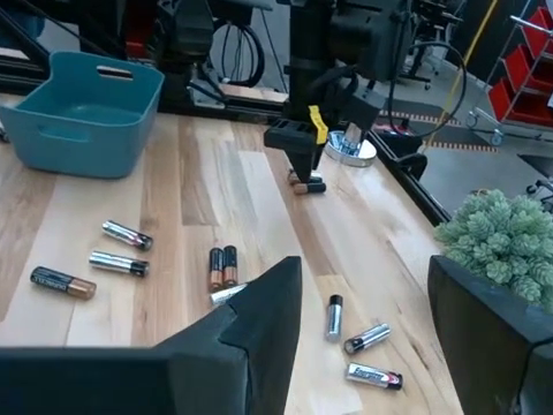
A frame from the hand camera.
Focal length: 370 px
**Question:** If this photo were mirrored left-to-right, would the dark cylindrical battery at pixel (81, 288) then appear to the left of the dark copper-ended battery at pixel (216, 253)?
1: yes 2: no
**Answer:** 2: no

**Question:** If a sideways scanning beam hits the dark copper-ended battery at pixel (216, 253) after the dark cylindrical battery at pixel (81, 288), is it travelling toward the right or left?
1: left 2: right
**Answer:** 2: right

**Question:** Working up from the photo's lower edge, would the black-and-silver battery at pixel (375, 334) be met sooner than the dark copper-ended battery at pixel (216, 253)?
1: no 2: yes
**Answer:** 2: yes

